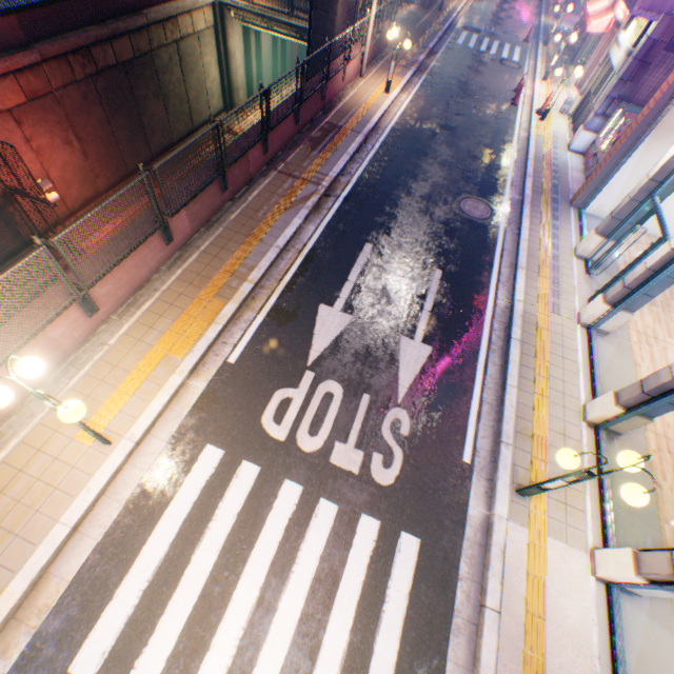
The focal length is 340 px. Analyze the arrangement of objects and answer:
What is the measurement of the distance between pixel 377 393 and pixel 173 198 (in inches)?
255

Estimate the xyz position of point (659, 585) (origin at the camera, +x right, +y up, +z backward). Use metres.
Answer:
(4.57, -3.51, -4.77)

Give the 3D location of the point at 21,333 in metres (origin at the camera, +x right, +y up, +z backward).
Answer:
(-4.86, 0.06, -5.19)

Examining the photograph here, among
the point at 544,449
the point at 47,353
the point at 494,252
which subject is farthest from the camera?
the point at 494,252

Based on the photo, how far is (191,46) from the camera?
1934cm

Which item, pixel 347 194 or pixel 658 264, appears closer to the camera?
pixel 658 264

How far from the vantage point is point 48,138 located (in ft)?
46.9

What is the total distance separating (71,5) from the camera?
13406 mm

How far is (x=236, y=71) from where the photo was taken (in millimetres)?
22516

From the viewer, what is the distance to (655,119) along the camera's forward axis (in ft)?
31.2

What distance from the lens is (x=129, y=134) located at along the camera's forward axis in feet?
58.2

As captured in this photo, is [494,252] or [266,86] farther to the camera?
[266,86]

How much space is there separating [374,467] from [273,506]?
6.32 ft

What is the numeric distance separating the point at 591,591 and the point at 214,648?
5.89 m

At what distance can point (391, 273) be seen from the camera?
30.3ft

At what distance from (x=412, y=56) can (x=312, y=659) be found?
24.8 m

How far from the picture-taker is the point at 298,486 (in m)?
5.95

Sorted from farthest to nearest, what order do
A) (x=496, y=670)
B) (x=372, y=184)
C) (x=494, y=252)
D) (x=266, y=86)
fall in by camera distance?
1. (x=266, y=86)
2. (x=372, y=184)
3. (x=494, y=252)
4. (x=496, y=670)

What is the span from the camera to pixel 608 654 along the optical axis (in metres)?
5.05

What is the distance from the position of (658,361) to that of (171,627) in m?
11.6

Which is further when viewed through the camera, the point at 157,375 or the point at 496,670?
the point at 157,375

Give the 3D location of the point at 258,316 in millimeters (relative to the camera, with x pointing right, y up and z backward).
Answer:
(-1825, 478, -7840)

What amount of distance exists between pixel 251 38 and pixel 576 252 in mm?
25059
